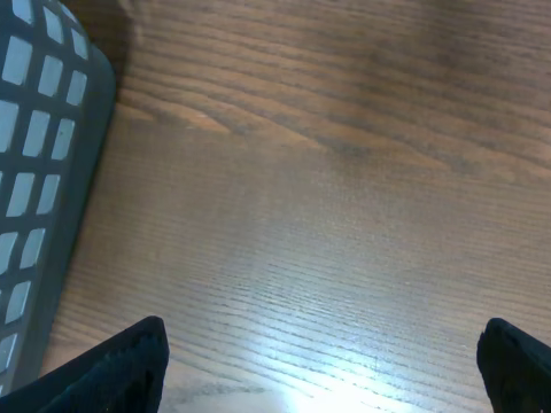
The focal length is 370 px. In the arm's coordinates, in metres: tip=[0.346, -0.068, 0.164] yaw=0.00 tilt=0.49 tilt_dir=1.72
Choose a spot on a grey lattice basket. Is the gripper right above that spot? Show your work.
Grey lattice basket: at (31, 73)
Where the gripper would land: (338, 260)
Offset right in the image ≈ -0.163 m
Offset up in the image ≈ 0.107 m
Image right, in the arm's axes = (cos(yaw), sin(yaw)) = (cos(0.00), sin(0.00)) = (1.000, 0.000)
Image up, in the arm's axes = (-sin(yaw), cos(yaw)) = (0.000, 1.000)
Move = offset right × image right + offset up × image up = -0.163 × (1.000, 0.000) + 0.107 × (0.000, 1.000) = (-0.163, 0.107) m
Goal = tip + move = (0.346, -0.068) + (-0.163, 0.107) = (0.183, 0.039) m
Distance to move = √((-0.163)² + 0.107²) = 0.195 m
Lined up (within 0.02 m)? 0.195 ≥ 0.02, so no
